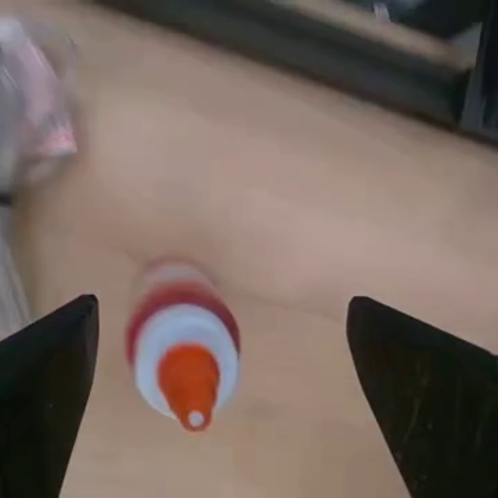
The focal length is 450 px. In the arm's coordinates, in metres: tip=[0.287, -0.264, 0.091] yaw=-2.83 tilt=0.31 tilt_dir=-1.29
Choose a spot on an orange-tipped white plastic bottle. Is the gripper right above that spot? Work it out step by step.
Orange-tipped white plastic bottle: at (183, 336)
Going straight down, the gripper lands at: (226, 317)
Offset right in the image ≈ -0.012 m
Offset up in the image ≈ -0.005 m
Image right, in the arm's axes = (cos(yaw), sin(yaw)) = (cos(-2.83), sin(-2.83)) = (-0.952, -0.307)
Image up, in the arm's axes = (-sin(yaw), cos(yaw)) = (0.307, -0.952)
Move = offset right × image right + offset up × image up = -0.012 × (-0.952, -0.307) + (-0.005) × (0.307, -0.952) = (0.010, 0.008) m
Goal = tip + move = (0.287, -0.264) + (0.010, 0.008) = (0.297, -0.256) m
Distance to move = √(0.010² + 0.008²) = 0.013 m
Lined up (within 0.02 m)? 0.013 < 0.02, so yes
